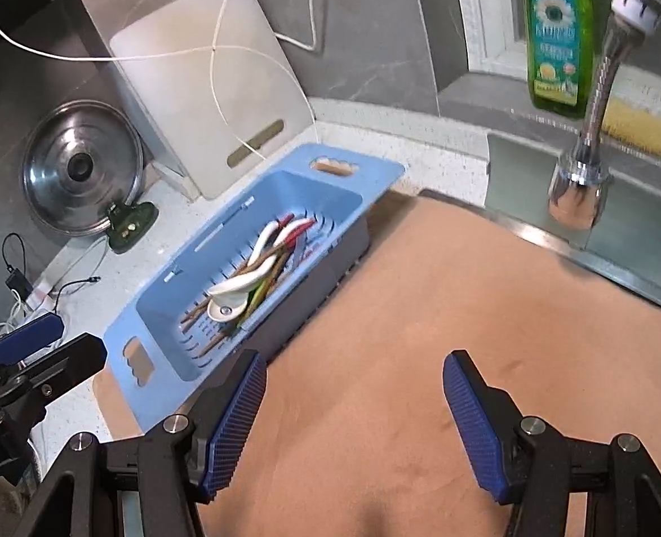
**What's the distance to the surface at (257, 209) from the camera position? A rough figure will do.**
Close to 46 centimeters.

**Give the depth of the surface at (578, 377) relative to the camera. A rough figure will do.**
The camera is 22 centimeters from the surface at (578, 377).

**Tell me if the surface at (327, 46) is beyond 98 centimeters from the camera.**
no

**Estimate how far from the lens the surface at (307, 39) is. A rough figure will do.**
Maybe 52 centimeters.

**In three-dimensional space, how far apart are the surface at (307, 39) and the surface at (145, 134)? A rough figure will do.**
~38 centimeters

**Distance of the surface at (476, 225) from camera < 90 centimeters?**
yes

